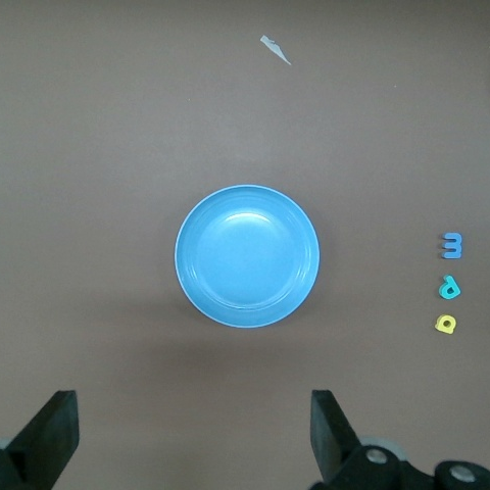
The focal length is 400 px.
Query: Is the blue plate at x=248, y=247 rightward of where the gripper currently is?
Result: yep
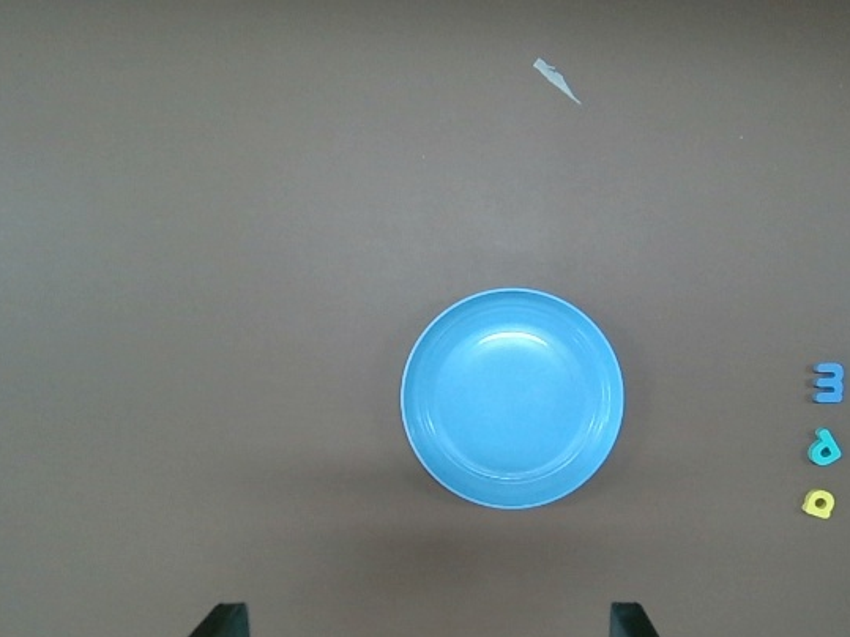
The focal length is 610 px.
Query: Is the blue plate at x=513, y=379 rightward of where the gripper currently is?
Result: yep
